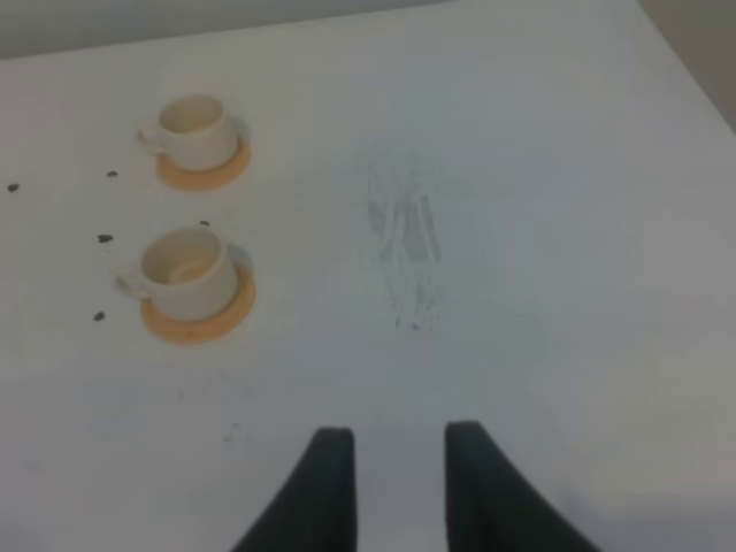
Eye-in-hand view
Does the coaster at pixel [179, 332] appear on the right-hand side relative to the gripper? No
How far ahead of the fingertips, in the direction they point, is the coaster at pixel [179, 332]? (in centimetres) Approx. 28.0 centimetres
